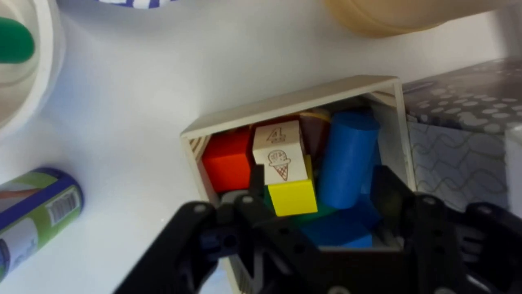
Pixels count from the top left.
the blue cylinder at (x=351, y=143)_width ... 2.8 cm.
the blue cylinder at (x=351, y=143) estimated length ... 6.5 cm.
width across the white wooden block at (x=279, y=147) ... 3.1 cm.
